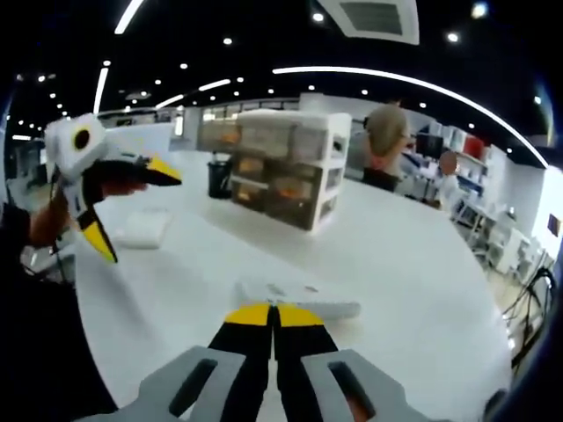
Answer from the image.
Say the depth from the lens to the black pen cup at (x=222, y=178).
Somewhere near 489 millimeters.
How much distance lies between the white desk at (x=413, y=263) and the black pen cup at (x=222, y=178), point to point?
Around 508 millimeters.
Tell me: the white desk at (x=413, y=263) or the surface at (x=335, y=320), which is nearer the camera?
Closer: the surface at (x=335, y=320)
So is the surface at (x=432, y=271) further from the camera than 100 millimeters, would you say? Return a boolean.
True
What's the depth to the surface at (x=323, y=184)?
The surface at (x=323, y=184) sits about 335 millimeters away.
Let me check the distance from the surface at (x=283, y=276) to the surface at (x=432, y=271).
306 millimeters
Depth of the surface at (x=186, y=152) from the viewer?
Approximately 1538 millimeters.
